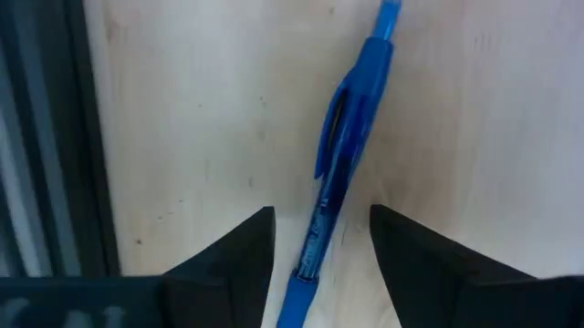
Find the gripper-frame vertical offset from the pointing axis to the blue pen.
1.8 cm up
How much left-right adjustment before the fingers are lined up with the blue pen?
0.5 cm to the right
Work out how far the blue pen is from the camera's viewpoint.
9.8 cm
